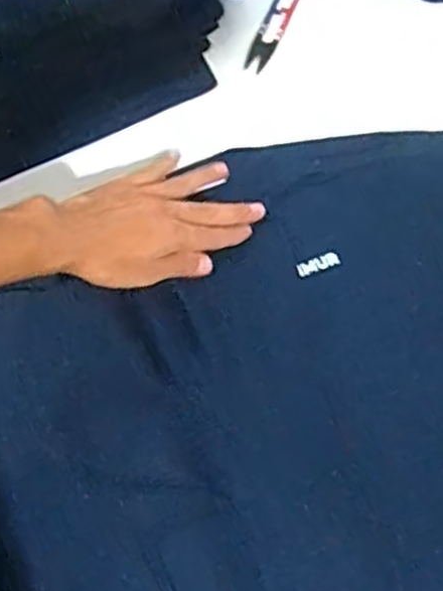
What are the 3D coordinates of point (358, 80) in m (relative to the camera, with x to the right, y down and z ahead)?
(0.131, -0.207, 0.713)

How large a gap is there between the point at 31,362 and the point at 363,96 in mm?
402

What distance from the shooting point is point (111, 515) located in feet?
1.875

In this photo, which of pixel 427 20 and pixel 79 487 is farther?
pixel 427 20

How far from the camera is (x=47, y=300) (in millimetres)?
591

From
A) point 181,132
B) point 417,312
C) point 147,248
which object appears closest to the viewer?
point 147,248

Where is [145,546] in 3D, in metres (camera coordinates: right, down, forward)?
(-0.061, 0.199, 0.565)

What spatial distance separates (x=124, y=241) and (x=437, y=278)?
0.266 m

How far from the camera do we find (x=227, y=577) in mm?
569

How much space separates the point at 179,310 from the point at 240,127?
0.199 m

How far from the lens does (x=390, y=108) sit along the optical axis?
70.3 cm

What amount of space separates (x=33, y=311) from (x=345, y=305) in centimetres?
26.3

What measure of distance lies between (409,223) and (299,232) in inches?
3.65

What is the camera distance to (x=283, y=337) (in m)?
0.620

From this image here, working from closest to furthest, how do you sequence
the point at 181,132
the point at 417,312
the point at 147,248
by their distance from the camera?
the point at 147,248 < the point at 417,312 < the point at 181,132

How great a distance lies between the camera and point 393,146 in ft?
2.132

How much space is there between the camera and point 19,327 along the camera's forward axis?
1.925 ft

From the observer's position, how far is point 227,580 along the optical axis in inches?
22.37

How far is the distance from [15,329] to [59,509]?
0.496ft

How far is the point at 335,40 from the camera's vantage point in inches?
28.37

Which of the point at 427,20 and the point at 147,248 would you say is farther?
the point at 427,20

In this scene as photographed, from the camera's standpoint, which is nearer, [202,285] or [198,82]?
[202,285]

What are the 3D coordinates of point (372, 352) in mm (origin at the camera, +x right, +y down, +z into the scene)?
(126, 49, 622)
